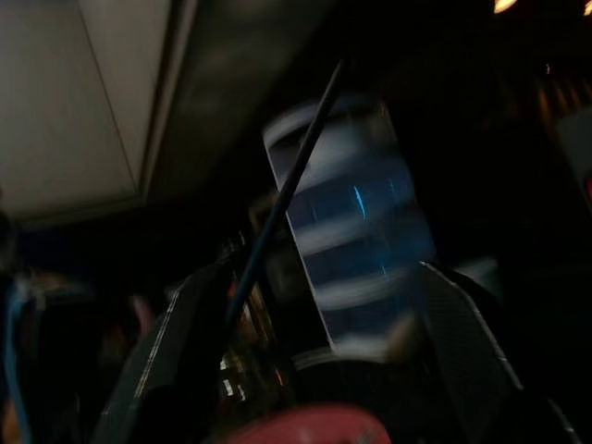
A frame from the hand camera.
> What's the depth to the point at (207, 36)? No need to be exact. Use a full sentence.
The camera's distance to the point at (207, 36) comes out to 0.69 metres.
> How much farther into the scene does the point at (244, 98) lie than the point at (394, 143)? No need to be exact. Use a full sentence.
Behind the point at (394, 143), at a greater camera distance, sits the point at (244, 98), by 0.37 metres.
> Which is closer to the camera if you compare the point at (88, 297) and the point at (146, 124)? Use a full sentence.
Looking at the point at (88, 297) and the point at (146, 124), the camera sits closer to the point at (88, 297).
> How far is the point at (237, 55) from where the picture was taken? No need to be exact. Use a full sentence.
The camera's distance to the point at (237, 55) comes out to 0.79 metres.
